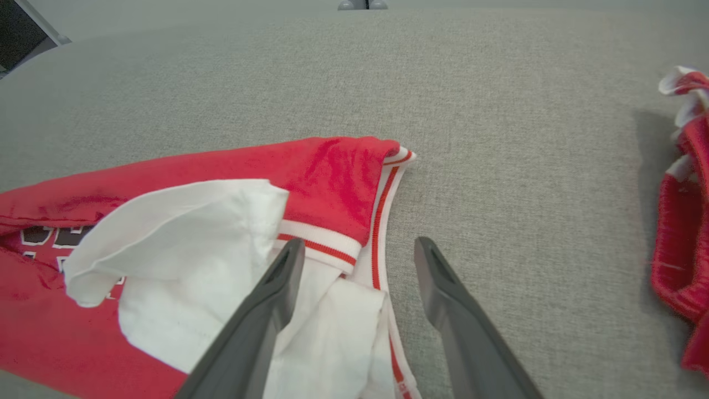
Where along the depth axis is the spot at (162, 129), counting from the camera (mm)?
237
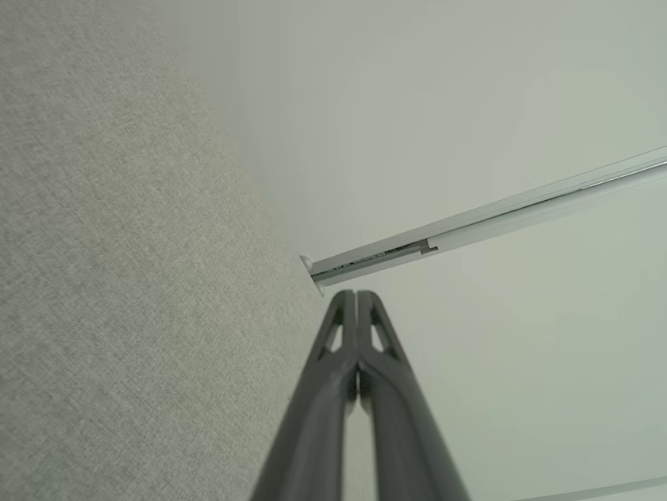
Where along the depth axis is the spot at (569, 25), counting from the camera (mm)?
590
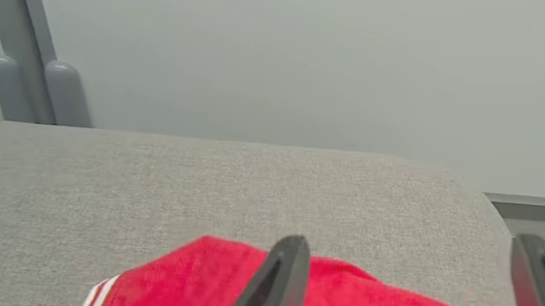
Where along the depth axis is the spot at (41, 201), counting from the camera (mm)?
378
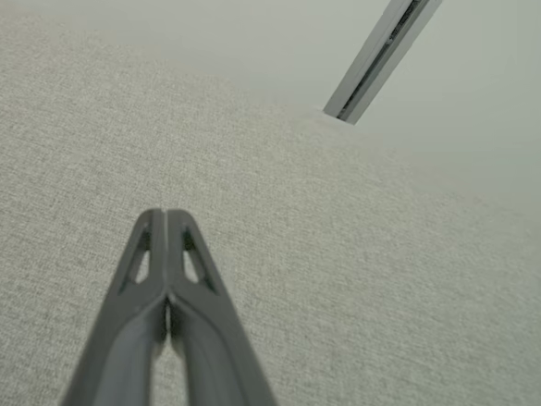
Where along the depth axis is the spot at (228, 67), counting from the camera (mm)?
813
